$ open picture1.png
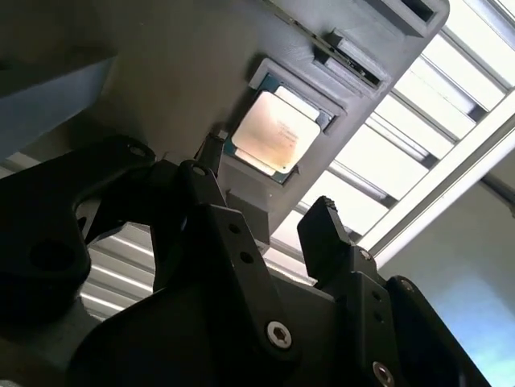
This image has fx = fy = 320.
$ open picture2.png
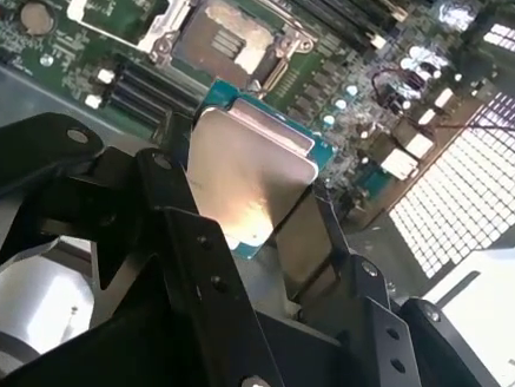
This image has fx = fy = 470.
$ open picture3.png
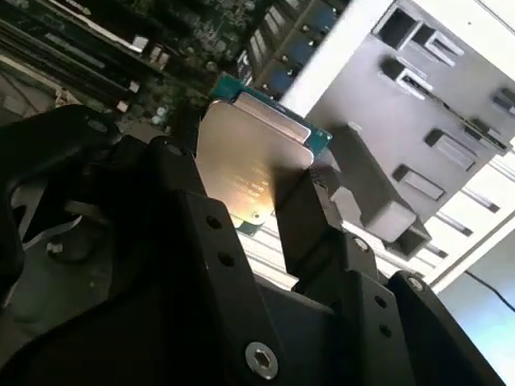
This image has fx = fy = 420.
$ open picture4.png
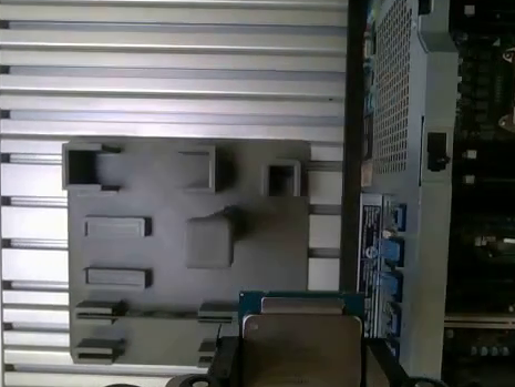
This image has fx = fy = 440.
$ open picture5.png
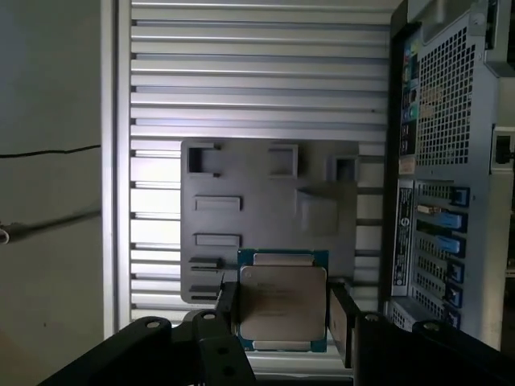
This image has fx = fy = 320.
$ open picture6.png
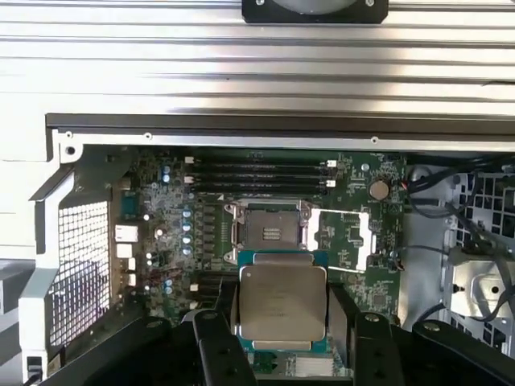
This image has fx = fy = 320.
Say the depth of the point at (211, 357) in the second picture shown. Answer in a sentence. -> The point at (211, 357) in the second picture shown sits about 6.4 cm away.
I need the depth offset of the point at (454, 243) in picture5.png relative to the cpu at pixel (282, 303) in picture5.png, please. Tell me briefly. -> 9.9 cm behind.
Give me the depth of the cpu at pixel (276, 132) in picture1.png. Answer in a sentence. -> I'd estimate 18.6 cm.
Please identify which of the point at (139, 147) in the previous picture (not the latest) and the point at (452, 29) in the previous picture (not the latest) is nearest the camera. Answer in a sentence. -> The point at (452, 29) in the previous picture (not the latest) is closer to the camera.
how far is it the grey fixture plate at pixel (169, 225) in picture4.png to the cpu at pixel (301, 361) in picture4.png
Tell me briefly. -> Approximately 26.4 cm.
